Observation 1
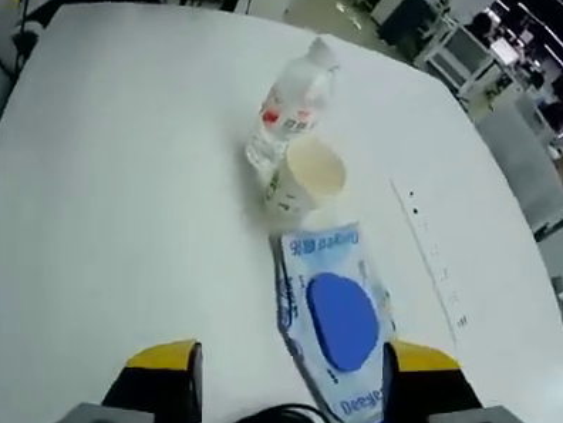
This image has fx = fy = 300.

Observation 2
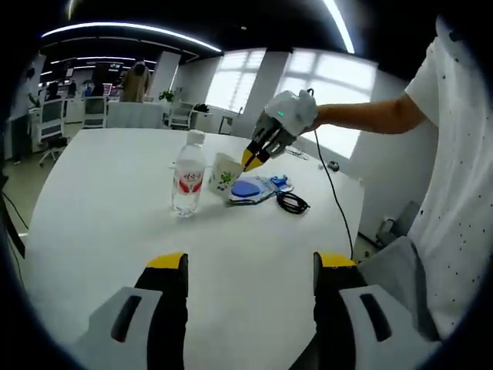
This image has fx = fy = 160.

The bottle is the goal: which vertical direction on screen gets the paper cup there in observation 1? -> Up
